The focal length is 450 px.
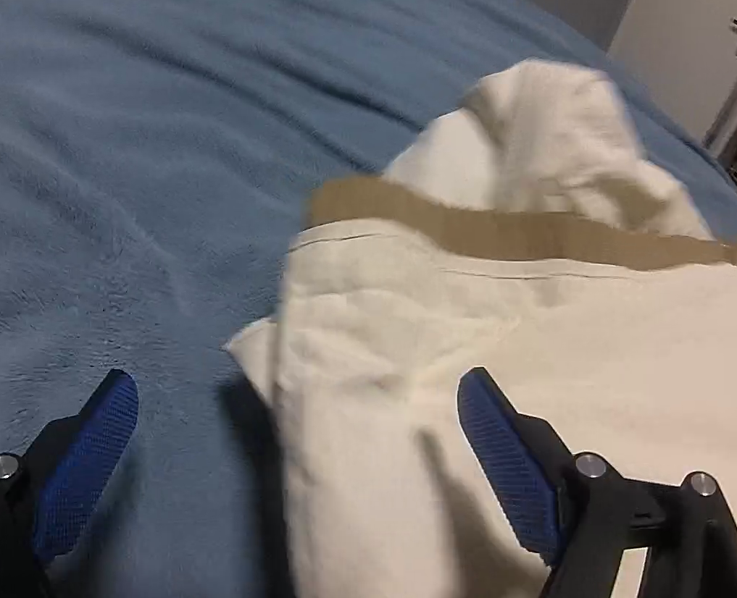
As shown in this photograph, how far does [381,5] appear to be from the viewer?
0.460m

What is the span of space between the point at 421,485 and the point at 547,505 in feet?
0.147

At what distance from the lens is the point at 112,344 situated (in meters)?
0.146

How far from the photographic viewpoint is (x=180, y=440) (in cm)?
13.8

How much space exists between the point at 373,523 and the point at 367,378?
0.043 meters

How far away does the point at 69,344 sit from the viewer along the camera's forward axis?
13.7 centimetres

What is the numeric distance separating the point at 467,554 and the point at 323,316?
8.3 centimetres

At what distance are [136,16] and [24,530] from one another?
0.402 metres

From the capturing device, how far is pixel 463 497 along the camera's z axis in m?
0.113

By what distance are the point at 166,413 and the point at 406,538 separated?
0.092m

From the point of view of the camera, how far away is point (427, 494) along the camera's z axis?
0.112m

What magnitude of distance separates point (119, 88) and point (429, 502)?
0.935 ft

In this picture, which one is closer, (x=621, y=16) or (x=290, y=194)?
(x=290, y=194)

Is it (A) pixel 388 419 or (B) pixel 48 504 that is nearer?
(B) pixel 48 504

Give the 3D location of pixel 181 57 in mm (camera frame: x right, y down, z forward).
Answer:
(-135, -179, 273)

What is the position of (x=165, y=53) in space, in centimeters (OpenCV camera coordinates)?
(-14.7, -18.2, 27.0)

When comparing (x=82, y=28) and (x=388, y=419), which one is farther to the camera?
(x=82, y=28)

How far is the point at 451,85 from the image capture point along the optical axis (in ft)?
1.191

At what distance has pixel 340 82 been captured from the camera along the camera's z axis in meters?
0.315

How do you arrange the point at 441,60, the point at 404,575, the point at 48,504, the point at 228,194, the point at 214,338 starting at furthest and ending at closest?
the point at 441,60, the point at 228,194, the point at 214,338, the point at 404,575, the point at 48,504

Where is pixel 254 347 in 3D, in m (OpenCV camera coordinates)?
(-0.034, 0.015, 0.132)

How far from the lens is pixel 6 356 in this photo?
122mm

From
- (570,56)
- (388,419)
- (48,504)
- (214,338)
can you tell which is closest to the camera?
(48,504)
